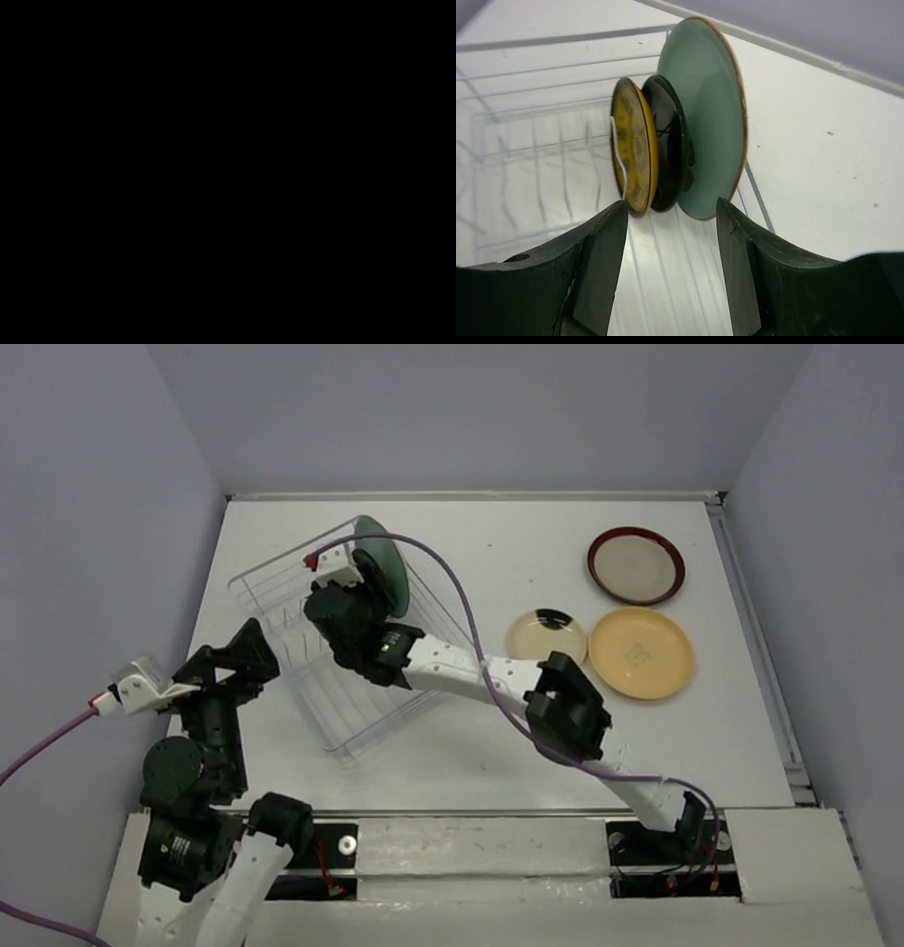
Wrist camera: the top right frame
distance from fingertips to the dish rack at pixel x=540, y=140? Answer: Around 29.1 cm.
